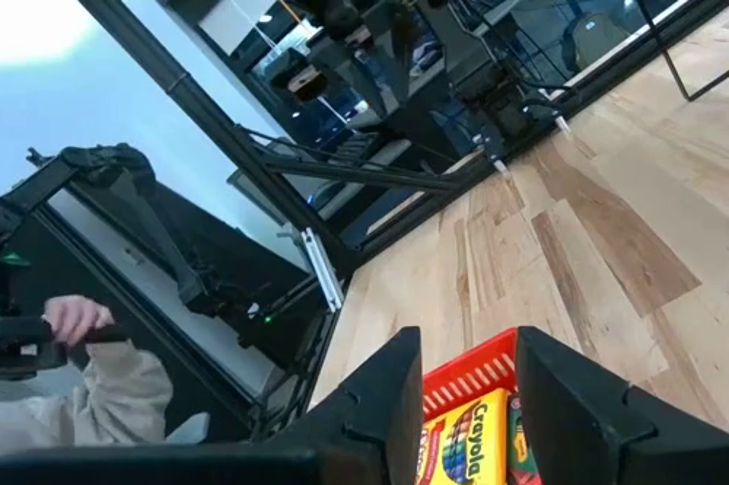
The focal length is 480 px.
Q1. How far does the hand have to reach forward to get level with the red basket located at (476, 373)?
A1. 0.169 m

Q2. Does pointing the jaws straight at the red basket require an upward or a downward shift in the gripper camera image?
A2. down

